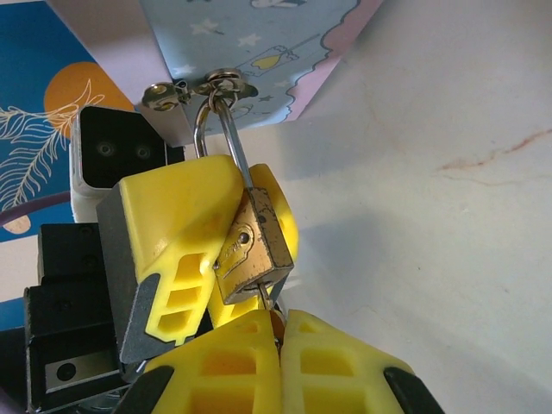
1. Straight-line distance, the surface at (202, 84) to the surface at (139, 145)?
78 mm
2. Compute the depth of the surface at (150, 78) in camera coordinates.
101 mm
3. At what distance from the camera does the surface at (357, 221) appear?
149 mm
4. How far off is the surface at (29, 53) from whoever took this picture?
614 mm
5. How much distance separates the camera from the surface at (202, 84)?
112 mm
